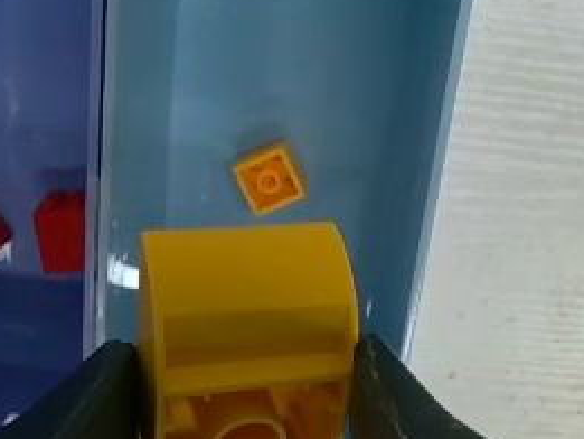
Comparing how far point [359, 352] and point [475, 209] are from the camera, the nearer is point [359, 352].
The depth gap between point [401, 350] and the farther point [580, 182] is 2.3 in.
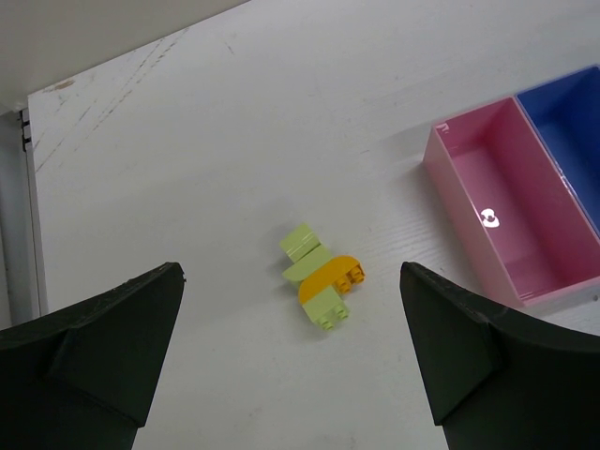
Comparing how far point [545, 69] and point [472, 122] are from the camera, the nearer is point [472, 122].
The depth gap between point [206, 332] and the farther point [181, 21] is 4.4 in.
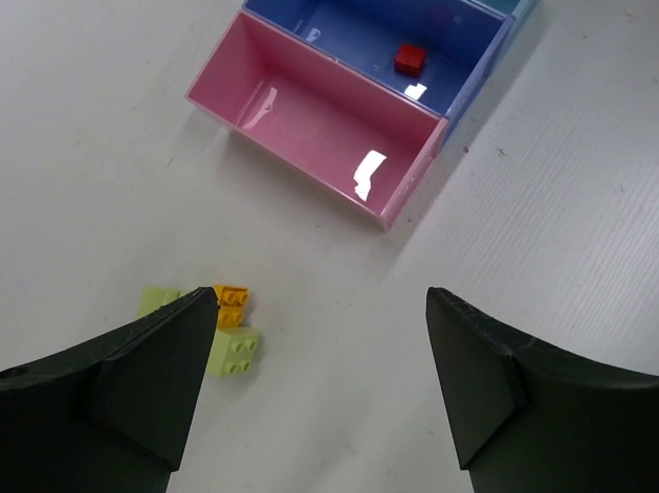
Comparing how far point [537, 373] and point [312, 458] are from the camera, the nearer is point [537, 373].
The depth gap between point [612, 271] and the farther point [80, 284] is 3.1 in.
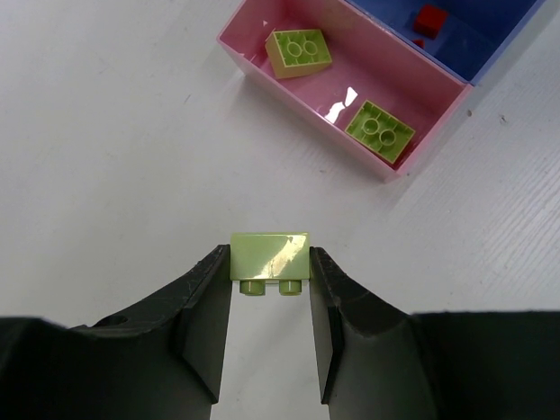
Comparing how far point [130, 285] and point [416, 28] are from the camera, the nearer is point [416, 28].
